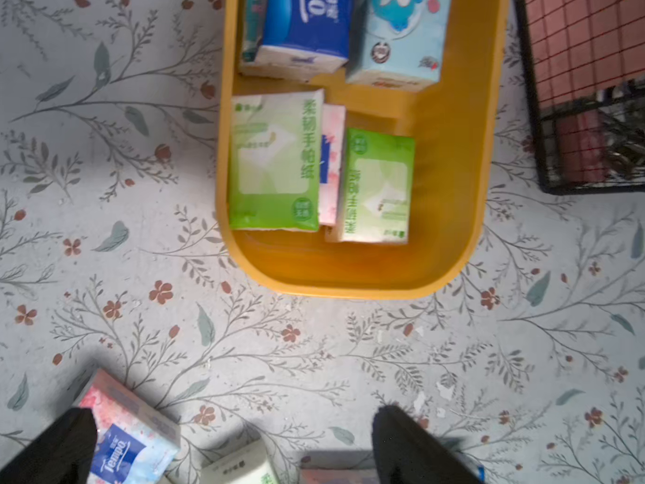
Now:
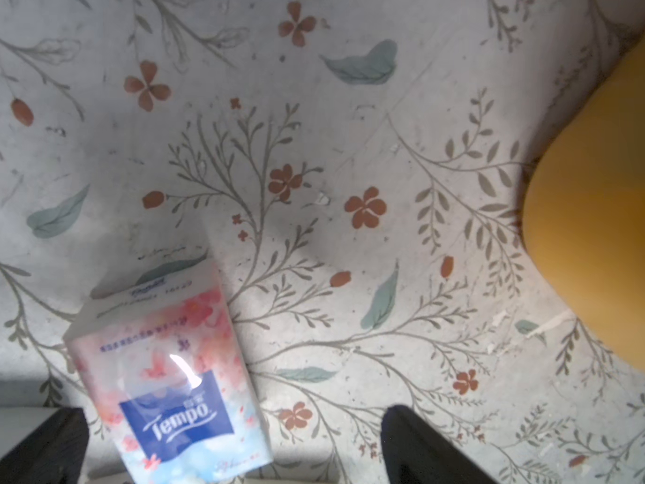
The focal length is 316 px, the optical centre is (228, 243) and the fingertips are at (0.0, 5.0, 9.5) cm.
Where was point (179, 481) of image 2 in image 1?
out of view
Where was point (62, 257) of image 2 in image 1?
[32, 412]
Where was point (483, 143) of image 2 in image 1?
[196, 224]
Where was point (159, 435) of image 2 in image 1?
[111, 469]
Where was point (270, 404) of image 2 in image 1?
[185, 417]
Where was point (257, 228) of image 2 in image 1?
[114, 337]
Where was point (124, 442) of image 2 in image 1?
[96, 483]
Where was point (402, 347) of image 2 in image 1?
[235, 340]
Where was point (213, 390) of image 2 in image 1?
[120, 431]
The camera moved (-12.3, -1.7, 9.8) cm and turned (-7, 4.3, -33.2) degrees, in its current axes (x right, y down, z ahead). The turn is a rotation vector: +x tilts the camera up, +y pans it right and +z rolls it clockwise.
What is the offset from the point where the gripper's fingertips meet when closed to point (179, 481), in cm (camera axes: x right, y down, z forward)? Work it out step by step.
Match in image 1: out of view, so can't triangulate
Depth ≈ 11.8 cm
Right of the camera ≈ -1.8 cm
Down from the camera ≈ 8.3 cm
From the fingertips = (right, down, depth) - fingertips = (-1.8, 8.3, 11.8) - (0.0, 5.0, 9.5) = (-1.8, 3.3, 2.3) cm
If I closed now, would that point be between the fingertips? no
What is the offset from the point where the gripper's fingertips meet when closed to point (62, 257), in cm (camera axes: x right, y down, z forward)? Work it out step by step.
Match in image 1: (32, 412)
Lens distortion: small
Corrected for the turn = (32, 412) rotated by (7, -4.3, 33.2) degrees = (-47, 234)
Shift in x = -47 - 62 = -109 px
Pixels from centre = -47 - 228 = -275 px
Depth = (focal length · move right - pixels from centre · move ahead) / shift = (316 · (-12.3) - (-275) · 9.8) / (-109) = (-3886.8 - (-2695)) / (-109) = -1191.8 / (-109) = 10.9 cm
Right of the camera = (x - centre x) · depth / focal length = (62 - 228) · 10.9 / 316 = -5.7 cm
Down from the camera = (y - centre y) · depth / focal length = (257 - 243) · 10.9 / 316 = 0.5 cm
From the fingertips = (right, down, depth) - fingertips = (-5.7, 0.5, 10.9) - (0.0, 5.0, 9.5) = (-5.7, -4.5, 1.4) cm
If I closed now, would that point be between the fingertips? no
